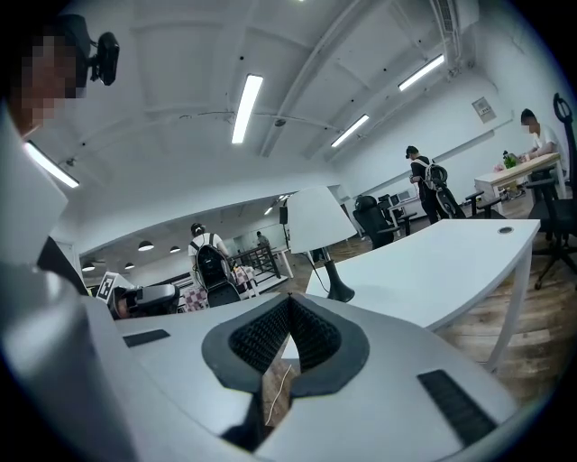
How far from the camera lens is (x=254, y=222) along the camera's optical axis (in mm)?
5249

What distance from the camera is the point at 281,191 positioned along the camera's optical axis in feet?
12.611

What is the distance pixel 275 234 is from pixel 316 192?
16.182 feet

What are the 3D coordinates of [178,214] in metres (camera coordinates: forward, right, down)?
(2.675, -2.583, -0.314)

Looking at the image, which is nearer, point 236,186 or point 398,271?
point 398,271

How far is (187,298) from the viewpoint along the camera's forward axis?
145.2 centimetres

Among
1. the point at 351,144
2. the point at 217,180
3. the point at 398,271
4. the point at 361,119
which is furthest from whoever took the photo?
the point at 351,144

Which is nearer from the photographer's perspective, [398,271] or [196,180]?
[398,271]

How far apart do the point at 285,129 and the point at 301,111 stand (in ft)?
2.120

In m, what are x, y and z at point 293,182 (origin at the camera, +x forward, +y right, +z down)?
(4.075, 0.111, -1.382)

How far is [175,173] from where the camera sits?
267.8 centimetres

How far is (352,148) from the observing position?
13.469ft

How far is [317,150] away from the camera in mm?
4059

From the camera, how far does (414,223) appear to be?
3.175 metres

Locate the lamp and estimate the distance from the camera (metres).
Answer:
[315, 226], 0.383 metres

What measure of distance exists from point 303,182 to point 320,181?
0.734 m

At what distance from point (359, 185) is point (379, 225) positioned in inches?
139.29

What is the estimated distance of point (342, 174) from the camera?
15.876ft
